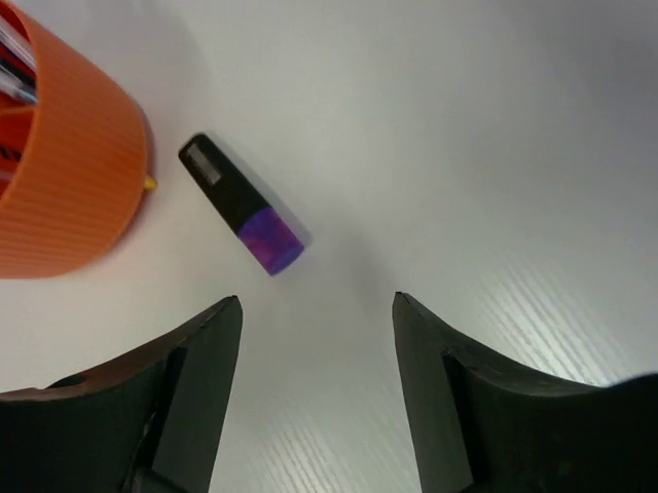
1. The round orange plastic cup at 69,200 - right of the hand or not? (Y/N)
N
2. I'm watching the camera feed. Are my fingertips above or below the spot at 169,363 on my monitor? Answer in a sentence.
In the picture, the fingertips are above the spot at 169,363.
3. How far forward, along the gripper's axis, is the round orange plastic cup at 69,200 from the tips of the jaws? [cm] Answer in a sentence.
Along the tool axis, the round orange plastic cup at 69,200 sits beyond the tool tip by 7.0 centimeters.
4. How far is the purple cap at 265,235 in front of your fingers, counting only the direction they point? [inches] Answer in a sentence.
Along where the gripper points, the separation between its tips and the purple cap at 265,235 is 2.8 inches.
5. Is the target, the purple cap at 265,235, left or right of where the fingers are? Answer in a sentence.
Relative to the end effector, the purple cap at 265,235 falls on the left.
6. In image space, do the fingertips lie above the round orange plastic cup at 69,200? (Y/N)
N.
